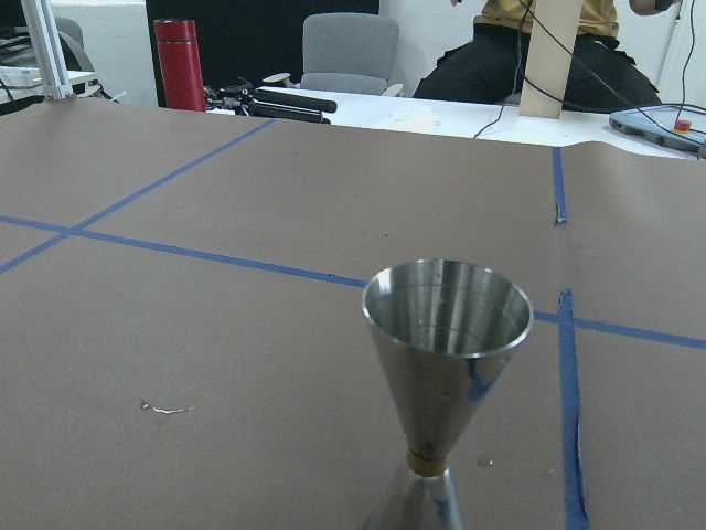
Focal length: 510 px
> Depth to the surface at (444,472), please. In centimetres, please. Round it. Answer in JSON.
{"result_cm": 18}
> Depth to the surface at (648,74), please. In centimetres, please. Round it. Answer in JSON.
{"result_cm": 222}
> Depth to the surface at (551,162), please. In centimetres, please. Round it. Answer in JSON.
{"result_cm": 61}
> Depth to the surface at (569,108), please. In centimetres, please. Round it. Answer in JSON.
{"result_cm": 126}
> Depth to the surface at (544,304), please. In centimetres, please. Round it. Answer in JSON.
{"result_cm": 35}
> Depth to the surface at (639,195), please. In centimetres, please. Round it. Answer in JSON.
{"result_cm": 52}
